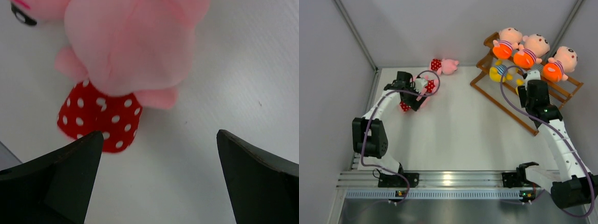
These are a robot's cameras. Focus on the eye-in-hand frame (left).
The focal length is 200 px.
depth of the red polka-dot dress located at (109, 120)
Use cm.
19.0 centimetres

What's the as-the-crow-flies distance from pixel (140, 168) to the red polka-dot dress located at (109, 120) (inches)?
4.9 inches

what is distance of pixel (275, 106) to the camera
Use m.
0.213 metres

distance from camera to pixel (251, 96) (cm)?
21.5 centimetres

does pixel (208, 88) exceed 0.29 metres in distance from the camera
No

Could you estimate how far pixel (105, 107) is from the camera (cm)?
18.2 centimetres

